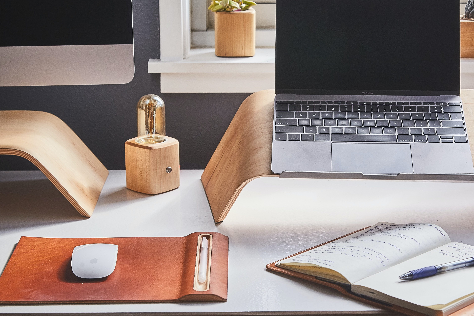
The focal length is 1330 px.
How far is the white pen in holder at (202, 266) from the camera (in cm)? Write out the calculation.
Edges: (205, 233), (201, 291)
Real size ≈ 7.6 cm
Size in pixels = sqrt((205 - 201)^2 + (291 - 233)^2) = 58 px
Depth = focal length * real size / size in pixels = 1330 * 7.6 / 58 = 174.3 cm
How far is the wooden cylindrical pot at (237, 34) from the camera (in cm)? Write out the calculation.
Edges: (234, 11), (234, 56)
Real size ≈ 7.4 cm
Size in pixels = 56 - 11 = 45 px
Depth = focal length * real size / size in pixels = 1330 * 7.4 / 45 = 218.7 cm
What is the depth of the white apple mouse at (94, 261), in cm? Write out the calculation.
Edges: (71, 261), (116, 261)
Real size ≈ 5.9 cm
Size in pixels = 116 - 71 = 45 px
Depth = focal length * real size / size in pixels = 1330 * 5.9 / 45 = 174.4 cm
